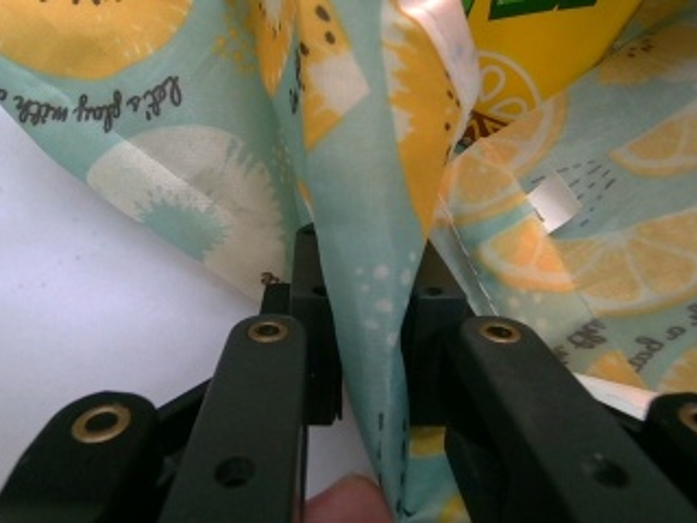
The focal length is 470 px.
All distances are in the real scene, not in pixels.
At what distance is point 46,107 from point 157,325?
5.2 cm

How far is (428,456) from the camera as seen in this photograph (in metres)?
0.08

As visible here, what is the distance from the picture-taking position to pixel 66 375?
10.1 cm

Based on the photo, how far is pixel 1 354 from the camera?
10.0 centimetres

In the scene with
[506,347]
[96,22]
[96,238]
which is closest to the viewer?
[506,347]

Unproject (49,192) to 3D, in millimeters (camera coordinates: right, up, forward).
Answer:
(-82, 19, 124)

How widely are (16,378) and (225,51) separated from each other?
8.3 centimetres

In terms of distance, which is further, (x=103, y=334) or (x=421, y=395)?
(x=103, y=334)

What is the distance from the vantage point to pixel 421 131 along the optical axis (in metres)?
0.06

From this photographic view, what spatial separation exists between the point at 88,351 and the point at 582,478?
10.0 centimetres

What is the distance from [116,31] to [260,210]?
1.74 inches

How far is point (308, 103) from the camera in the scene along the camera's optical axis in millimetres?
60

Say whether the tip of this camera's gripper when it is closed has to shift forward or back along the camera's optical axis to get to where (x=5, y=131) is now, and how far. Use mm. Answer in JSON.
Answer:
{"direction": "forward", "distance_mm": 21}

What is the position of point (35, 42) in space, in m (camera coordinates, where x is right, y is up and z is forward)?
(-0.060, 0.042, 0.087)

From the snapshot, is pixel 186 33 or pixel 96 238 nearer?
pixel 186 33

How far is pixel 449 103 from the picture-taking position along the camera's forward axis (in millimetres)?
62

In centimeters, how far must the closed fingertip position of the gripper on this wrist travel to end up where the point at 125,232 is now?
6.5

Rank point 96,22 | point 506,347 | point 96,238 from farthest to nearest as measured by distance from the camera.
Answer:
point 96,238, point 96,22, point 506,347

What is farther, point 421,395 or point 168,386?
point 168,386

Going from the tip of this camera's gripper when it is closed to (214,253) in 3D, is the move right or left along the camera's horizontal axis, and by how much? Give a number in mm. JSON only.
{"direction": "left", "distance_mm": 33}

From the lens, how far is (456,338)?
0.07 m

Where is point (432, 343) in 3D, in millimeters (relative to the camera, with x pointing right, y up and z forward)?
(14, -13, 78)

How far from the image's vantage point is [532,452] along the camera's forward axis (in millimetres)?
50

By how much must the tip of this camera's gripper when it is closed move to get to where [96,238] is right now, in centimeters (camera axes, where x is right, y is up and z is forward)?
(-7.0, 0.8, 0.8)

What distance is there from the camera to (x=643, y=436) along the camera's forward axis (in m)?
0.06

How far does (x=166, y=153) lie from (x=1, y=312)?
0.06 metres
